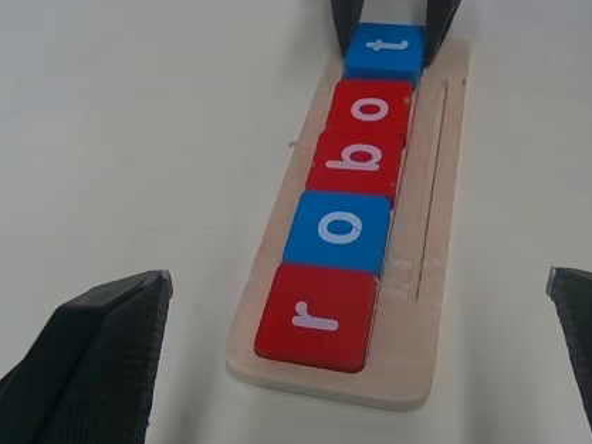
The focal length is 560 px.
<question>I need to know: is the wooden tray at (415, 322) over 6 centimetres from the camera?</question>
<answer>Yes</answer>
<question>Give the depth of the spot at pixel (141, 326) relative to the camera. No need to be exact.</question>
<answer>Roughly 9 centimetres</answer>
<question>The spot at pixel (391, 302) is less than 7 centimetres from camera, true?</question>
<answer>No</answer>
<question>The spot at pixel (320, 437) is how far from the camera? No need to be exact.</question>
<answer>Roughly 14 centimetres</answer>
